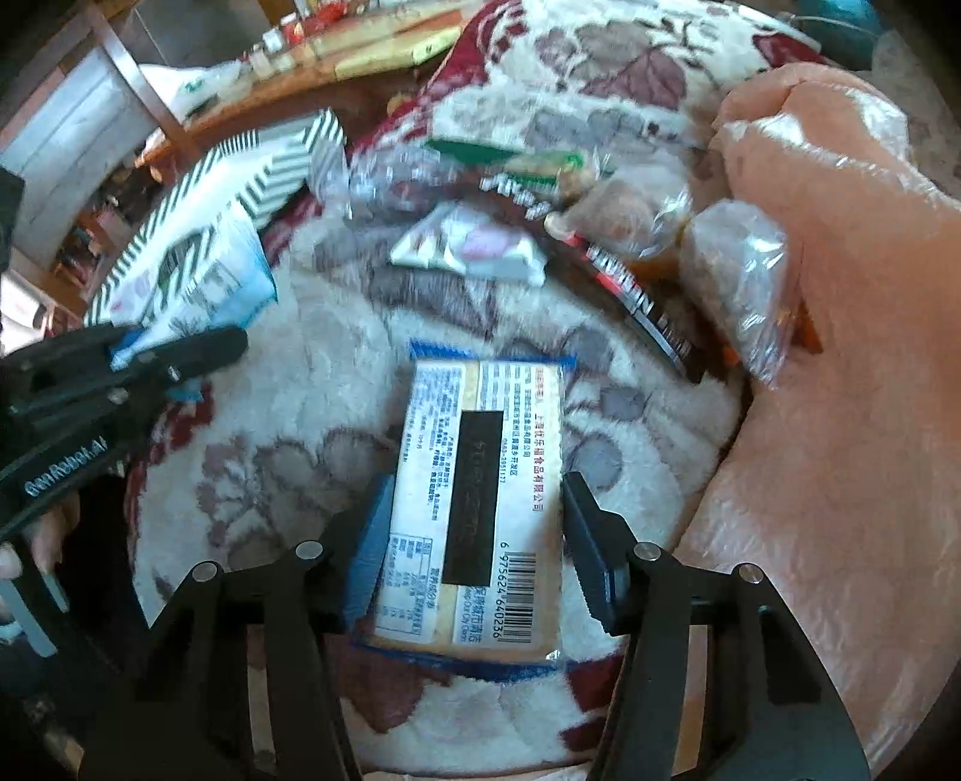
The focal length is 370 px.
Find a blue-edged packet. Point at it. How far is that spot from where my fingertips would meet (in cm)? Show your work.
Where the fingertips would meet: pixel (478, 497), depth ≈ 12.9 cm
Blue-edged packet: pixel (480, 498), depth ≈ 10.6 cm
Forward = object depth - fingertip depth = 10.6 - 12.9 = -2.3 cm
Right of the fingertips ≈ 0.0 cm
Down from the fingertips ≈ -0.6 cm
Total distance = sqrt(forward^2 + right^2 + down^2) = sqrt((-2.3)^2 + 0.0^2 + (-0.6)^2) = 2.4 cm
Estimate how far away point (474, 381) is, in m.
0.127
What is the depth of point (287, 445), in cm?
16.5
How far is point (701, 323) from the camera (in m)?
0.161
